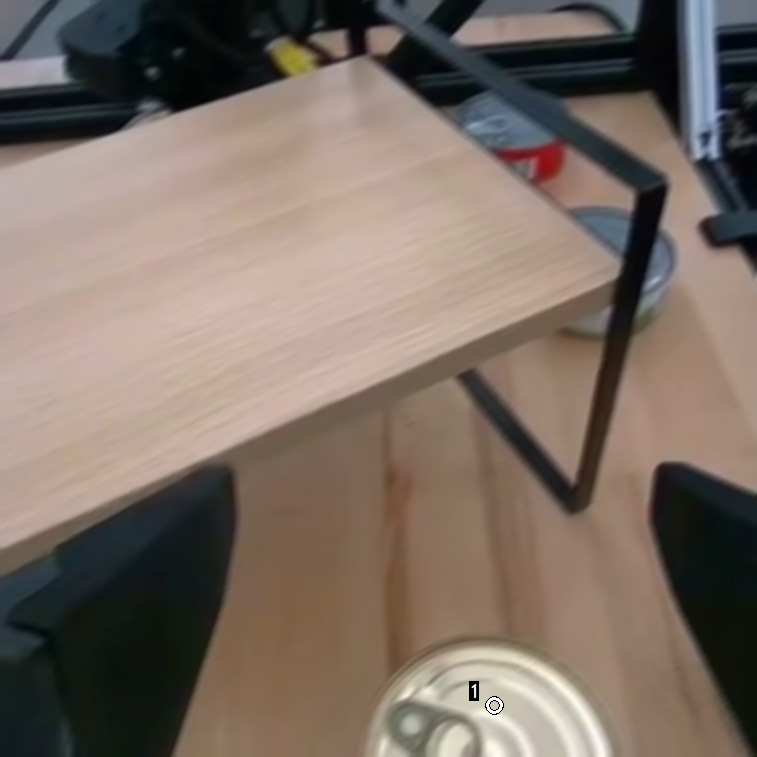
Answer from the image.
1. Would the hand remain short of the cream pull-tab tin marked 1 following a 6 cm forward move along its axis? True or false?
True.
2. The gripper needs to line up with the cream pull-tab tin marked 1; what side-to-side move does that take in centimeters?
Right by 3.1 cm.
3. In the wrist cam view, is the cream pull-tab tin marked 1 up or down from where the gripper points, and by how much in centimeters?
Down by 12.7 cm.
